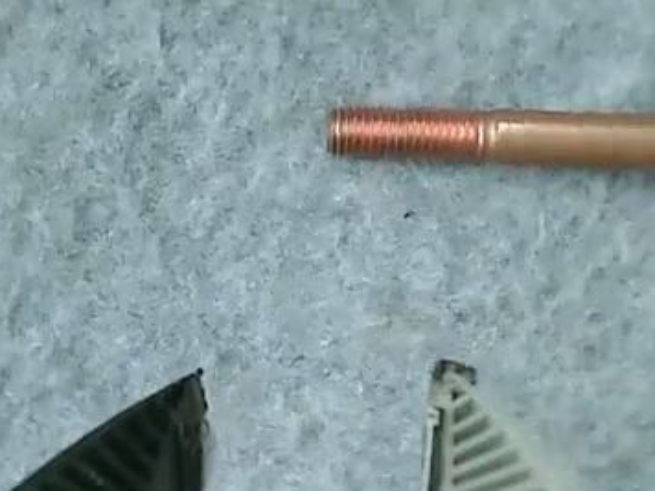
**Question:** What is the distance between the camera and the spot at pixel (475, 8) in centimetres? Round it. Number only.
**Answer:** 15

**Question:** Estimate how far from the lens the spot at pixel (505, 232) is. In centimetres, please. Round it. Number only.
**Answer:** 16

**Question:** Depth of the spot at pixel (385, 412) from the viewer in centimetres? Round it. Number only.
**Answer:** 18

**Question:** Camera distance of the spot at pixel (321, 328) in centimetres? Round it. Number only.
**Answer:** 17

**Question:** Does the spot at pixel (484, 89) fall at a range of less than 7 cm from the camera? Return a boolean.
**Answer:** False

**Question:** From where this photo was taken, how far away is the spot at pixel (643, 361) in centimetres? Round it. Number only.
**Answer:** 17

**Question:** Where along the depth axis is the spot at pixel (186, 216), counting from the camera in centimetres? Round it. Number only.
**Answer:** 17

